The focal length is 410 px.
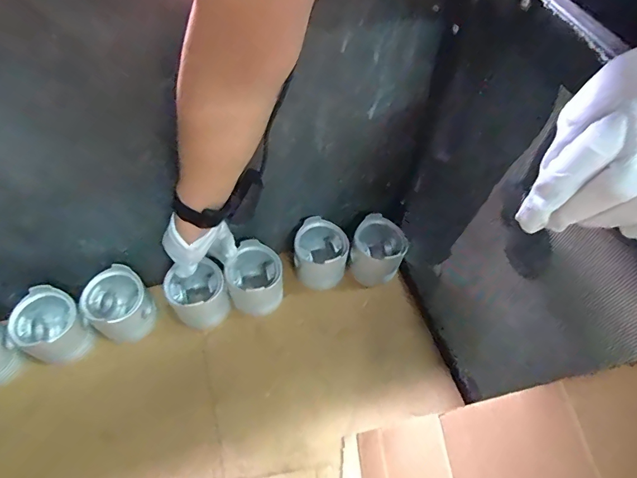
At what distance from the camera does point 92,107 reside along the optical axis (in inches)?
15.58

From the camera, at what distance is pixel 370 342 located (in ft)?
2.043

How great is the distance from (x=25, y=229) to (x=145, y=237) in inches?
5.49

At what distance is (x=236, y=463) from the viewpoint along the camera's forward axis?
0.531 m

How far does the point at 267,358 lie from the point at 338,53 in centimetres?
43.3

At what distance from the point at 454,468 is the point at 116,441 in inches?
17.43

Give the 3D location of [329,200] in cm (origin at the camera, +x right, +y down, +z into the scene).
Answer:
(1.7, -6.1, 64.0)

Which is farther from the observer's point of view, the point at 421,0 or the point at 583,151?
the point at 421,0

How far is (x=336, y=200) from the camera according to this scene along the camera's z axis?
0.643m

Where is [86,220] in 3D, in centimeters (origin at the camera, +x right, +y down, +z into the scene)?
(-30.0, -2.3, 52.6)

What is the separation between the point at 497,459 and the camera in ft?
1.180

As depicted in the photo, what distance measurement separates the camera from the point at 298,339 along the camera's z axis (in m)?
0.636

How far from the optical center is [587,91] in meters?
0.260

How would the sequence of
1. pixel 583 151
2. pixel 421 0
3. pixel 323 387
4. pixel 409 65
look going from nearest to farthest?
1. pixel 583 151
2. pixel 421 0
3. pixel 409 65
4. pixel 323 387

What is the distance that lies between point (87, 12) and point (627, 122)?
39.1 cm

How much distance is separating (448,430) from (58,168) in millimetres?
497

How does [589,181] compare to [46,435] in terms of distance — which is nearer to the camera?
[589,181]

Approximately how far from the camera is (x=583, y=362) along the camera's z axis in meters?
0.439

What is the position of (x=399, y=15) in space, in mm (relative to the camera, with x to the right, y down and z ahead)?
(83, -228, 416)

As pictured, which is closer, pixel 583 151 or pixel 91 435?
pixel 583 151

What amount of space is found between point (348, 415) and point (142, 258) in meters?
0.375

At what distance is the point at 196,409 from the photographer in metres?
0.591

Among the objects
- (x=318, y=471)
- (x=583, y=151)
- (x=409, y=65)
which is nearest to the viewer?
(x=583, y=151)
